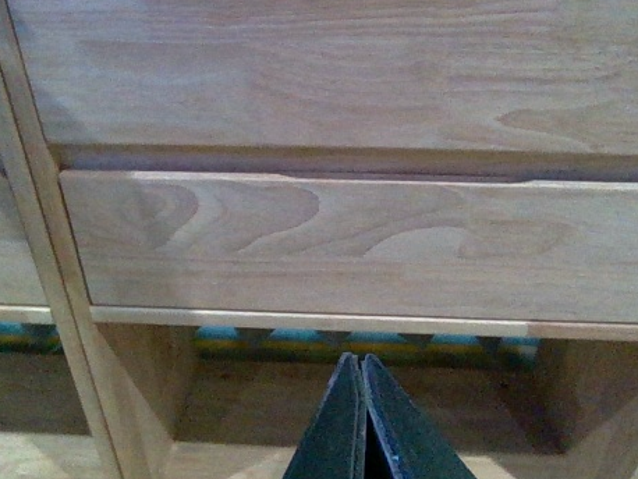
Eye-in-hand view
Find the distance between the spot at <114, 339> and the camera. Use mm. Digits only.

595

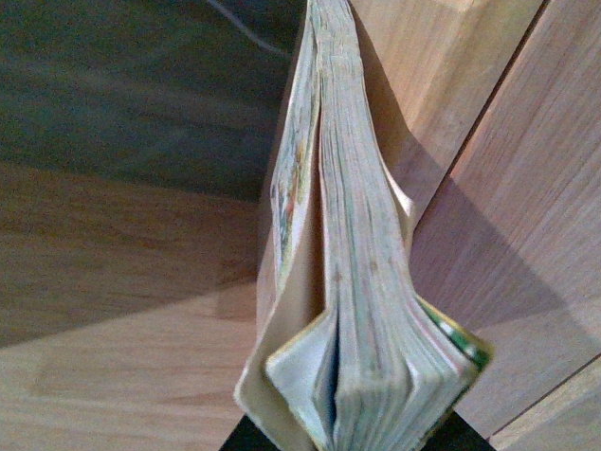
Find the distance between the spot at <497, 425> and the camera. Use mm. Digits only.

241

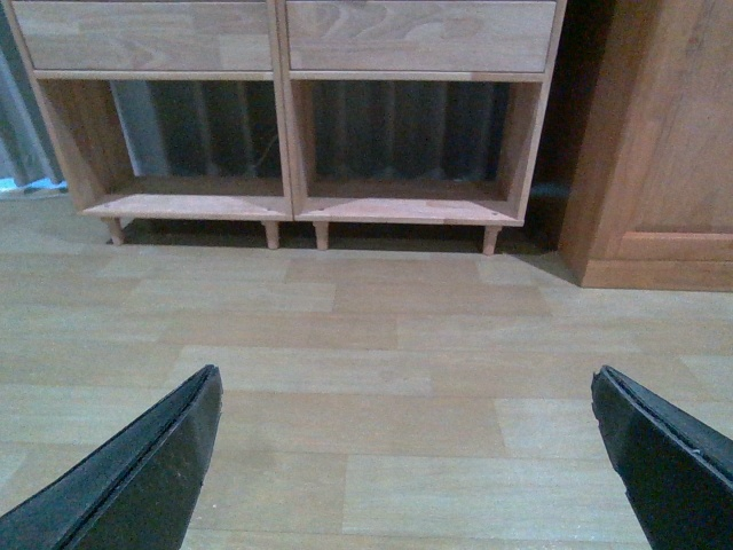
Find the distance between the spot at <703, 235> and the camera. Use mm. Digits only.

1020

